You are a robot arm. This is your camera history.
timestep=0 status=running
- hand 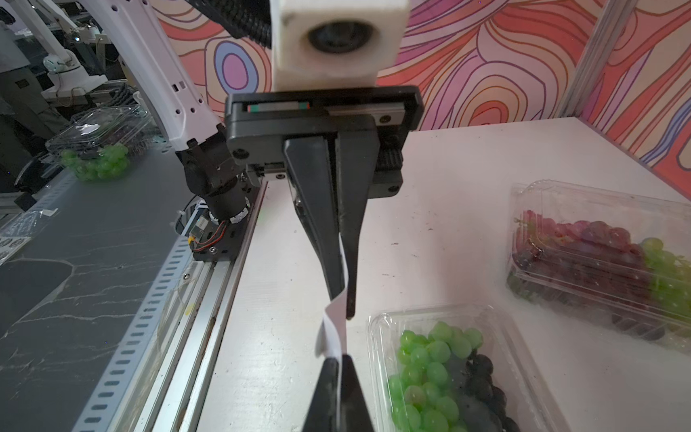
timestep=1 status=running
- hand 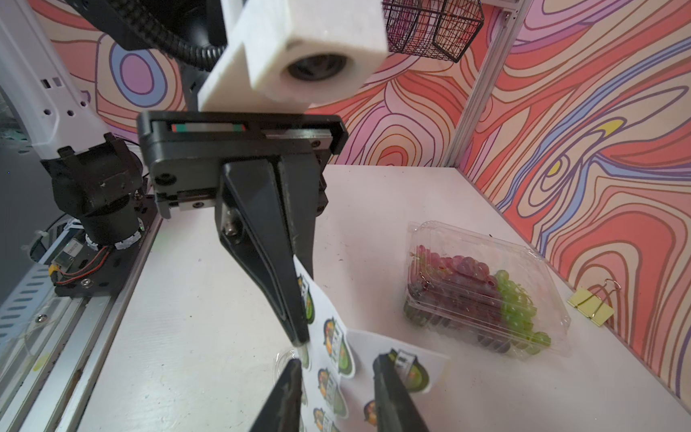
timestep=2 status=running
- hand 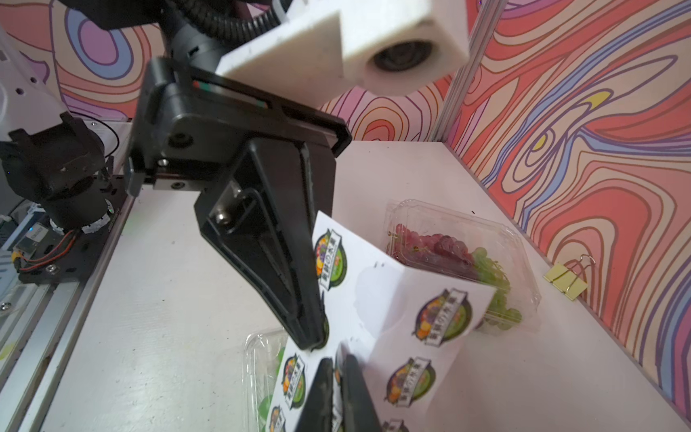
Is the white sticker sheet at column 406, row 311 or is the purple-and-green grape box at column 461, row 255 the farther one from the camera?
purple-and-green grape box
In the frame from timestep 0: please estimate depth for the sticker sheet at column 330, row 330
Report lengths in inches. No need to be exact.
4
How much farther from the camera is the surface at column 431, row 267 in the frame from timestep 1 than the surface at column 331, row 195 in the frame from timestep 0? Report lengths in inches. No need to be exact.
11
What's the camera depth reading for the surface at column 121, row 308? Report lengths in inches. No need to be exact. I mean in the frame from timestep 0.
15
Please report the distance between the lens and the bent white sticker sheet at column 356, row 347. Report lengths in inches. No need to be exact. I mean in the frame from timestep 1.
4
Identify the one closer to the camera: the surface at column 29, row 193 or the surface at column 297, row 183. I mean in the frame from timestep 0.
surface at column 297, row 183
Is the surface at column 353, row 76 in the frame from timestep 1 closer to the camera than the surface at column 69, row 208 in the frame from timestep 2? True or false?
true
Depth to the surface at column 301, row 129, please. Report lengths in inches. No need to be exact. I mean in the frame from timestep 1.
6
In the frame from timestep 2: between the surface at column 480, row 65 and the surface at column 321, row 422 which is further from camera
surface at column 480, row 65
